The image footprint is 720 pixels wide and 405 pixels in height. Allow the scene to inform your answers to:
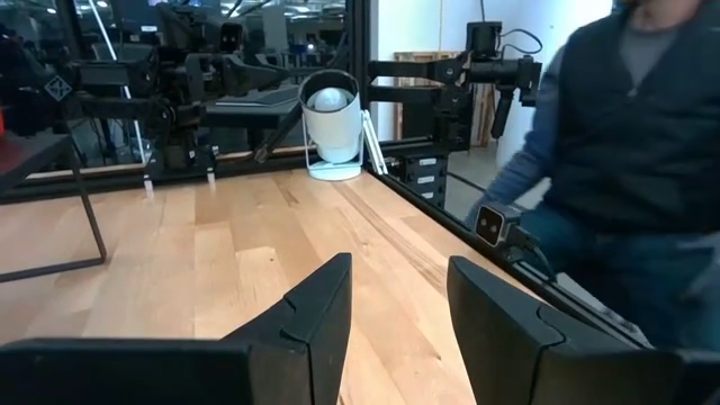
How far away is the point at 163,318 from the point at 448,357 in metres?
0.241

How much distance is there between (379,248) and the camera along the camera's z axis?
16.07 inches

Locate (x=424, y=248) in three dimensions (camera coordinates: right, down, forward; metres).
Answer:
(0.069, 0.045, 0.408)

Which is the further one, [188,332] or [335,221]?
[335,221]

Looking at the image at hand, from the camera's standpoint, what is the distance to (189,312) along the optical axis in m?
0.320

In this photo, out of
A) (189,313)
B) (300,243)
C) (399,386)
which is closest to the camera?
(399,386)

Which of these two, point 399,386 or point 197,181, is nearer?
point 399,386

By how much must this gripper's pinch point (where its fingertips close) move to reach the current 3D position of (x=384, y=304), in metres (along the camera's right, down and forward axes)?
(0.009, 0.067, 0.217)

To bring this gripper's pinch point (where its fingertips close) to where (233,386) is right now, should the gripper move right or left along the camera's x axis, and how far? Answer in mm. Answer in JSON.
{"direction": "left", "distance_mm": 23}

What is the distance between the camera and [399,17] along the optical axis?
93.30 inches

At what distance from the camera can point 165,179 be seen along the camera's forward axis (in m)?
0.595

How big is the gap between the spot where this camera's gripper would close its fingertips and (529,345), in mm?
51

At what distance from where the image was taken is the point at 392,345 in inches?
11.24

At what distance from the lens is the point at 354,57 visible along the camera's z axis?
0.718 meters

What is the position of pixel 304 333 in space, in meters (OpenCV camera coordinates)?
(-0.010, 0.021, 0.060)

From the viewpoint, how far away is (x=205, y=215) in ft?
1.585

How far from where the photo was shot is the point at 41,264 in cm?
38.5

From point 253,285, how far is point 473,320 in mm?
302

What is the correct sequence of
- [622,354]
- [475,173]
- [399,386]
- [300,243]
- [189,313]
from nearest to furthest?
[622,354] < [399,386] < [189,313] < [300,243] < [475,173]

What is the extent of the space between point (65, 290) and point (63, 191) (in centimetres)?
30.5

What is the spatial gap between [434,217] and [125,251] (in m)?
0.379

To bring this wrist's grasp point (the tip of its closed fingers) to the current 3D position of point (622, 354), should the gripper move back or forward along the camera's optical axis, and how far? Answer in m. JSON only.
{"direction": "back", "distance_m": 0.066}

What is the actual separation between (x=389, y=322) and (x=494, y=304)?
0.803 ft

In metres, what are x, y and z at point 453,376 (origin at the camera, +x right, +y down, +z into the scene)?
(0.065, 0.121, 0.261)

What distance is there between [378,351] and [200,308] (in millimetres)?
163

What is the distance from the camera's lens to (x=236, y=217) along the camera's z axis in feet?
1.562

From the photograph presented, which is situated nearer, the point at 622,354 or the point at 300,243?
the point at 622,354
